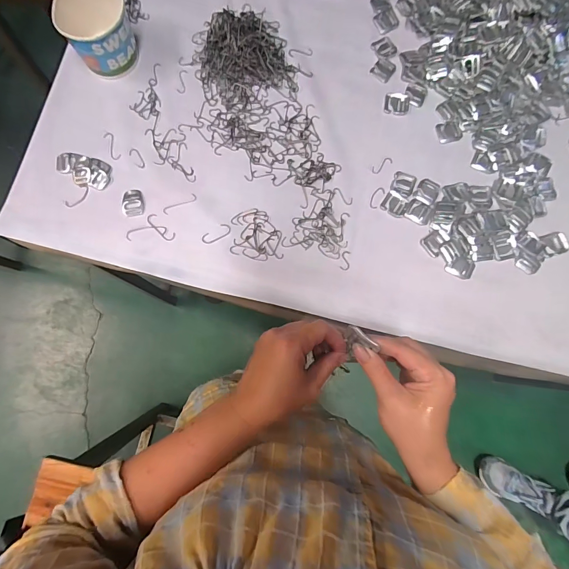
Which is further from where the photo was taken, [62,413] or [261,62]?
[62,413]

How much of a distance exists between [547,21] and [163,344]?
1237mm

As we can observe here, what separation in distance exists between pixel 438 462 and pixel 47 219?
0.547 metres

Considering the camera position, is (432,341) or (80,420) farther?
(80,420)

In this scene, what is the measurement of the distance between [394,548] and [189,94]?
1.887ft

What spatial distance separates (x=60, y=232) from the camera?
467 mm

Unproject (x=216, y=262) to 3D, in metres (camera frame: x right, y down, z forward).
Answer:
(-0.093, -0.029, 0.468)

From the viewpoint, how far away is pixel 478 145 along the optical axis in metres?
0.517

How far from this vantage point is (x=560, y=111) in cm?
52.8

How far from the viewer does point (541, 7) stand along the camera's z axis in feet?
1.704

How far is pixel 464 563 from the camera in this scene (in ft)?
0.723

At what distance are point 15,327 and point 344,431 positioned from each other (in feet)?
4.202

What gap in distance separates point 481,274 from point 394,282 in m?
0.117

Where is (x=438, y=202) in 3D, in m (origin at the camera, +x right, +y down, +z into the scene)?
(0.212, -0.113, 0.496)

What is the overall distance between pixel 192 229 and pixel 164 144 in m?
0.138

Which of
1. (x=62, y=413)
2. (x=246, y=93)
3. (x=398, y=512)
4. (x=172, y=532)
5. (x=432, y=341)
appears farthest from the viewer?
(x=62, y=413)

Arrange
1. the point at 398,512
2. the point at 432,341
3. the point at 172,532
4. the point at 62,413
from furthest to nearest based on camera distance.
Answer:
the point at 62,413, the point at 432,341, the point at 398,512, the point at 172,532

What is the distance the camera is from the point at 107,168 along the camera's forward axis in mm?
486

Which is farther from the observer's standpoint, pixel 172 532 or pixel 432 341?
pixel 432 341

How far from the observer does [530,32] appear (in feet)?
1.695

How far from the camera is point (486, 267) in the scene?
483 mm

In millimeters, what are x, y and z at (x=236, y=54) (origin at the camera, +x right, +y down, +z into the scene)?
(-69, -327, 501)

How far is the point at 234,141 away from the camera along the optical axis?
0.502 meters
